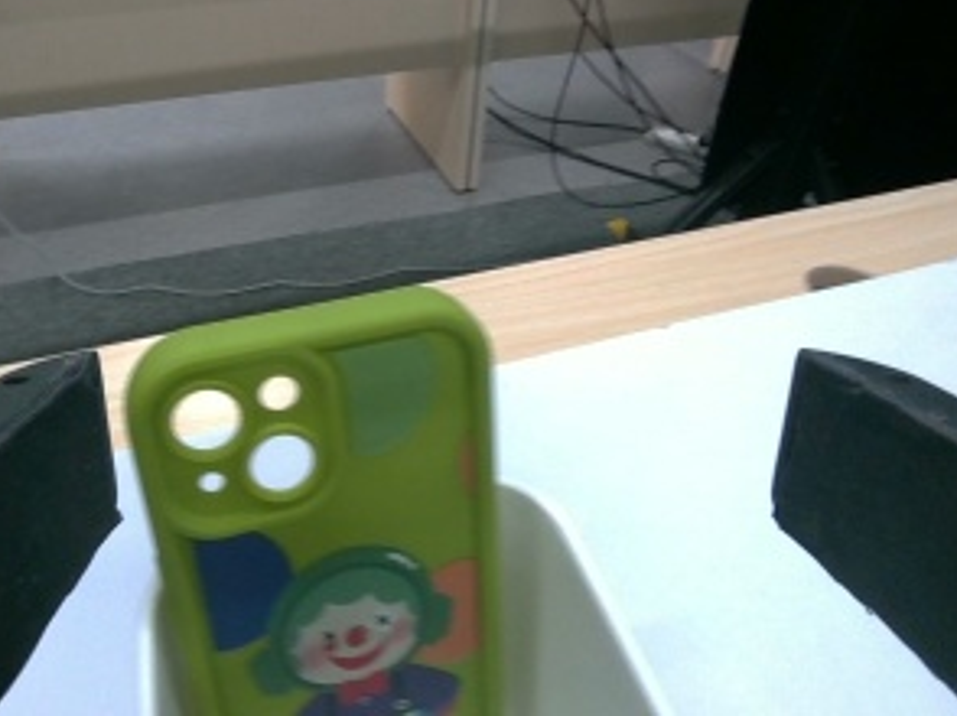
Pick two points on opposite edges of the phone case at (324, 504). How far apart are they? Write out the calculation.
Physical size: about 7.5 cm
Edges: (151, 511), (492, 499)
Size in pixels = sqrt((492 - 151)^2 + (511 - 499)^2) = 341 px
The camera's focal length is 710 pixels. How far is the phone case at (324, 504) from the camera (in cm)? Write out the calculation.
Distance = focal length * physical size / size in pixels = 710 * 7.5 / 341 = 15.6 cm
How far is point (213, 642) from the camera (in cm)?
15.4
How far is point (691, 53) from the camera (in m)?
2.450
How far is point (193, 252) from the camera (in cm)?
162.1
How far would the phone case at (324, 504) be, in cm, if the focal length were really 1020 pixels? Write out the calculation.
Distance = focal length * physical size / size in pixels = 1020 * 7.5 / 341 = 22.4 cm
